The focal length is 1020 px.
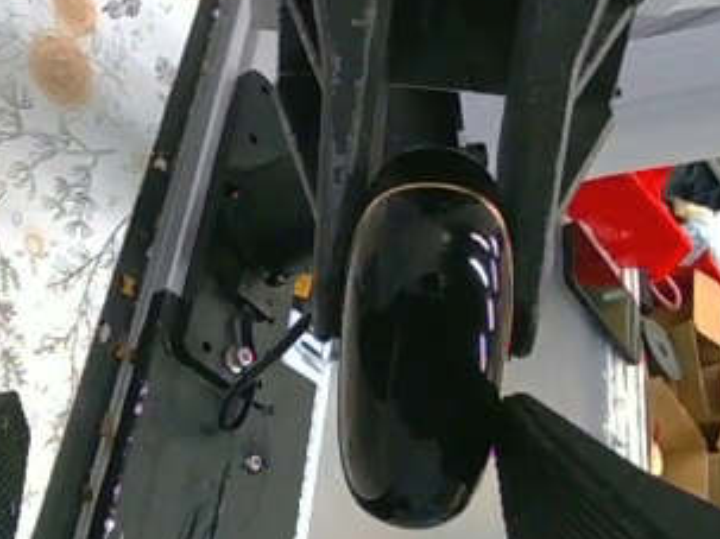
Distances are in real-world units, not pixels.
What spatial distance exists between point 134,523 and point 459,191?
35.0 centimetres

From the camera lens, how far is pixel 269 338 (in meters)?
0.554

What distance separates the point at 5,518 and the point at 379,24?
0.305 ft

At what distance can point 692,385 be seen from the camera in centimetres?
335.6

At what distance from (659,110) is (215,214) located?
0.228 meters

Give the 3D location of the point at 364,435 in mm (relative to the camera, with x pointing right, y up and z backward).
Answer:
(0, -22, -138)

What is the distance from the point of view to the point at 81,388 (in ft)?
1.471

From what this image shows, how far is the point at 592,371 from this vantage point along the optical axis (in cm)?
91.9

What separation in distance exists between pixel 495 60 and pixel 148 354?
0.312 meters

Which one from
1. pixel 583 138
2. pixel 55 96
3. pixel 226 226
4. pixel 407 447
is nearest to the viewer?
pixel 407 447

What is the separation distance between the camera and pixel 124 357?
478 mm

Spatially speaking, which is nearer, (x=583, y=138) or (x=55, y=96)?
(x=583, y=138)

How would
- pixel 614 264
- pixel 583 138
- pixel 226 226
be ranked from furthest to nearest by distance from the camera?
pixel 614 264 > pixel 226 226 > pixel 583 138

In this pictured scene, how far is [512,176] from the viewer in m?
0.159

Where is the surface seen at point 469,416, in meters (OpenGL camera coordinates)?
(0.014, -0.020, -0.137)

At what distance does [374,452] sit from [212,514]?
0.371 m

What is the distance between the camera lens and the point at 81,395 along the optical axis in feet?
1.467

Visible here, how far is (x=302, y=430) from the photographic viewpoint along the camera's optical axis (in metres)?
0.559

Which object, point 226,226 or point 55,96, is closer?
point 55,96

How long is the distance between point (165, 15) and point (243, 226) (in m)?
0.132

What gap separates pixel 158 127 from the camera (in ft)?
1.767

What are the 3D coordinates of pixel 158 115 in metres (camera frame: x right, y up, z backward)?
(-0.109, 0.083, -0.542)

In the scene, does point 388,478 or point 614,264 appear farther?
point 614,264
